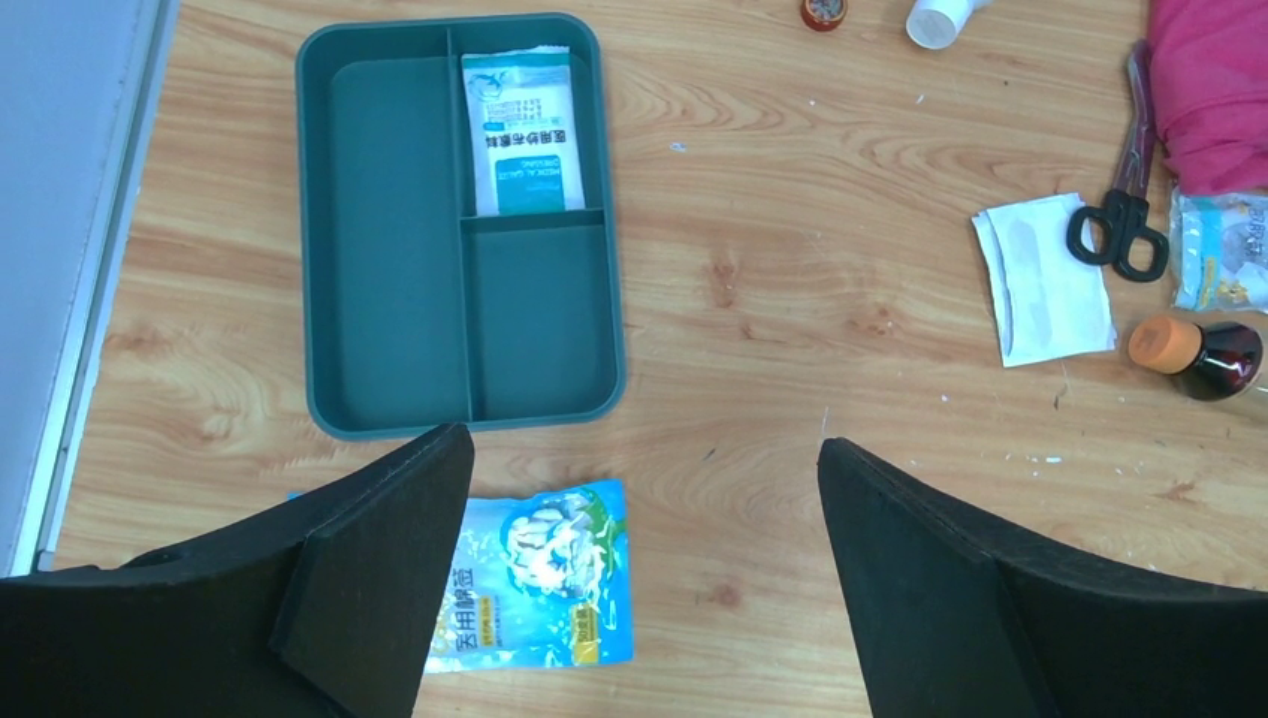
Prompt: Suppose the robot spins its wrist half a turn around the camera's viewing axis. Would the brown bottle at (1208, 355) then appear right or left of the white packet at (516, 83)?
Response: left

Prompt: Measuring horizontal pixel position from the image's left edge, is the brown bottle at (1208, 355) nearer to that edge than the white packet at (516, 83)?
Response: no

